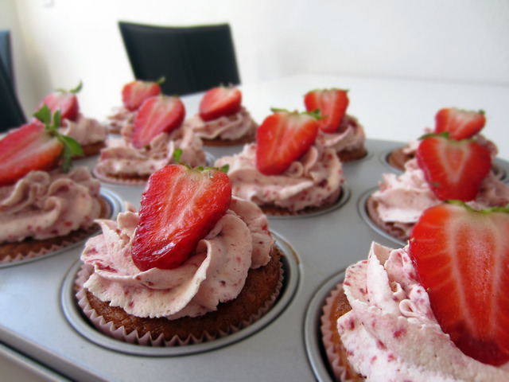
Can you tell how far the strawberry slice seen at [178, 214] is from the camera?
around 197 millimetres

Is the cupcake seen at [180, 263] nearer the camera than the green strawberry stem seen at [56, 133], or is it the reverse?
the cupcake

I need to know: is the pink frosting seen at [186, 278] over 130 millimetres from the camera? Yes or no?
yes

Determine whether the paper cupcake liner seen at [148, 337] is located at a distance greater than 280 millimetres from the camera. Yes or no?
no

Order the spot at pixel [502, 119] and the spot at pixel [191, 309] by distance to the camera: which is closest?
the spot at pixel [191, 309]

